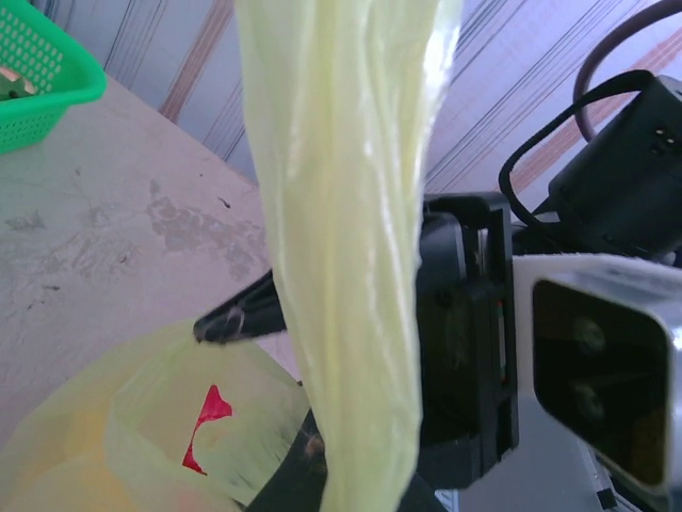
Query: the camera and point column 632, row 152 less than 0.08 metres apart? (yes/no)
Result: No.
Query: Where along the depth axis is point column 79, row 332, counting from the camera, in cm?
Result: Approximately 35.4 centimetres.
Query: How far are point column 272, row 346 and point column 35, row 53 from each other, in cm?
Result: Just about 41.1 centimetres.
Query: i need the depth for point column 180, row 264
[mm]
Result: Around 474 millimetres.
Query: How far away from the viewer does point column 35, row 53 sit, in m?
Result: I'd say 0.444 metres.
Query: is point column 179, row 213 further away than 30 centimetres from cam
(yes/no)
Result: Yes.
